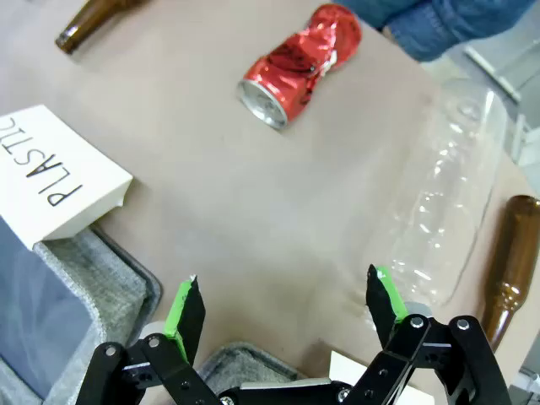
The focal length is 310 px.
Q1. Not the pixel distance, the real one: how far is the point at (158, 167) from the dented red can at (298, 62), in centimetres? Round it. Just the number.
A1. 14

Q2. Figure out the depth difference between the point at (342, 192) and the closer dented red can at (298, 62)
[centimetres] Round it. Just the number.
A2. 4

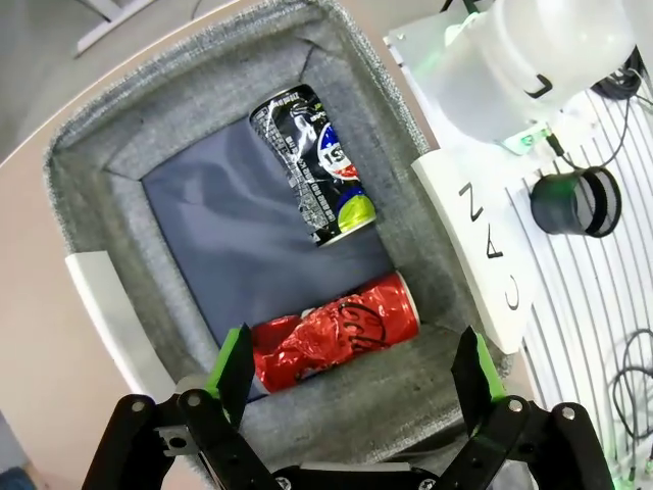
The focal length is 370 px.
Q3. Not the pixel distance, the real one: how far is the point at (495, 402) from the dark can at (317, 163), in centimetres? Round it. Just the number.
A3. 19

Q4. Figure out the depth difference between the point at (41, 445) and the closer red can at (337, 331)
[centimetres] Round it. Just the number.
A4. 6

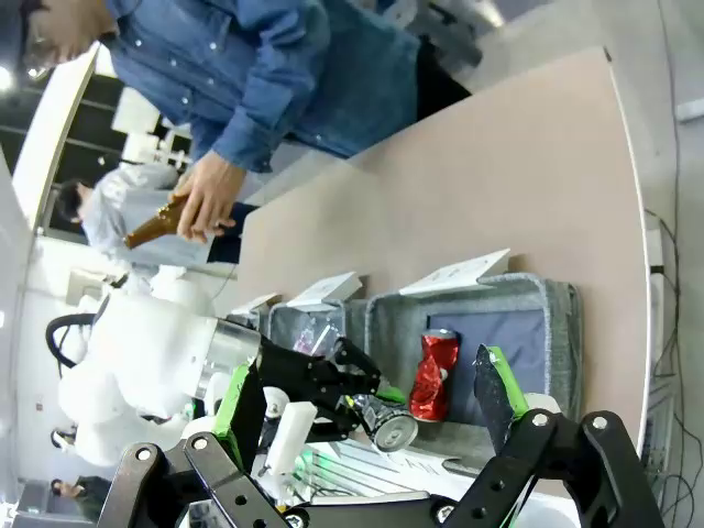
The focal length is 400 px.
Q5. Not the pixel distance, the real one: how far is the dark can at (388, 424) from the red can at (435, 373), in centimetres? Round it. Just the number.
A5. 15

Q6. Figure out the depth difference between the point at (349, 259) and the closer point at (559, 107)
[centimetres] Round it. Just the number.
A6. 35

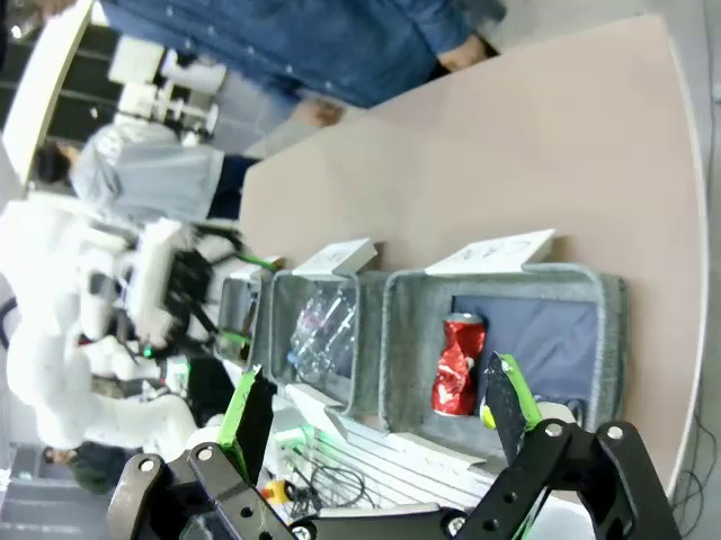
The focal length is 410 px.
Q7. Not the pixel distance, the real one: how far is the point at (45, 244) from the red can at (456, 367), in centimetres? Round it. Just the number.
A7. 51

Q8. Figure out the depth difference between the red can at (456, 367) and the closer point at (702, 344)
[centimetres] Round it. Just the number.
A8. 19

